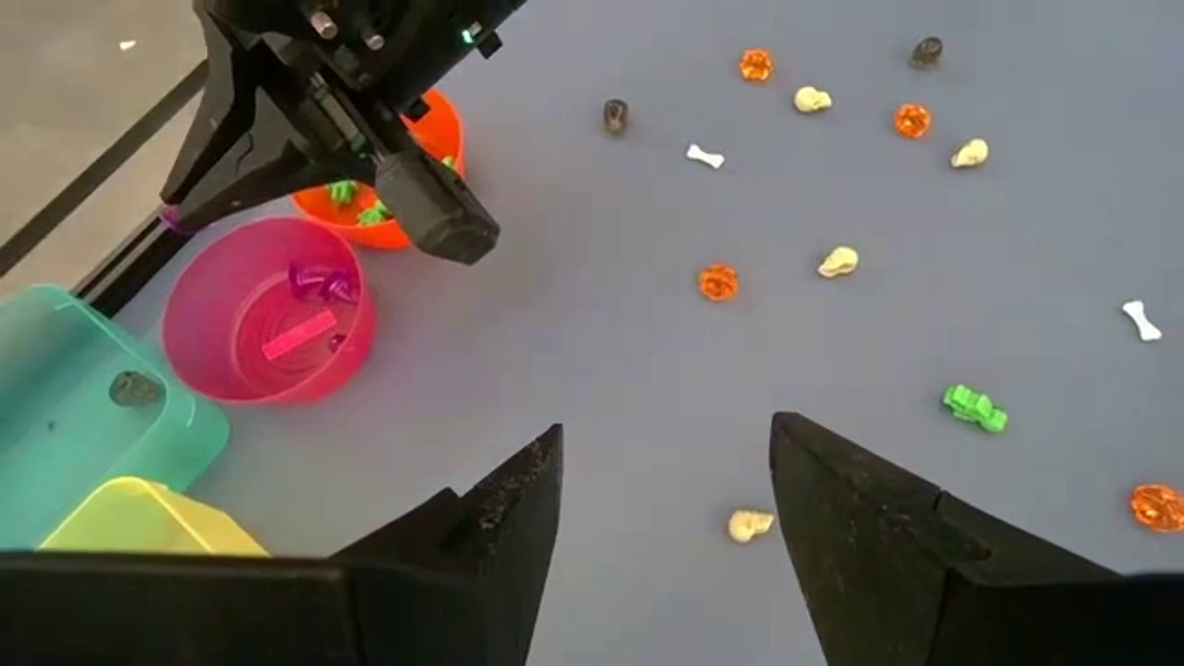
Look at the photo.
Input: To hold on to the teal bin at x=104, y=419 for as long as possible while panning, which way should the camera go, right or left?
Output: left
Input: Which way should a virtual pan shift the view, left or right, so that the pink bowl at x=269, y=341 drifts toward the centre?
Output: left
